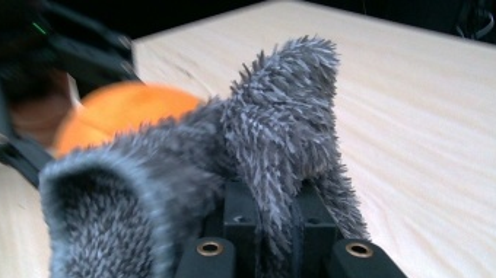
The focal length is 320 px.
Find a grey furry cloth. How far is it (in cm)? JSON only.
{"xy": [133, 191], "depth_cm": 9.0}
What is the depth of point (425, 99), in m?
0.328
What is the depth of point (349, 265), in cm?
6.6
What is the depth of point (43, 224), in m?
0.251
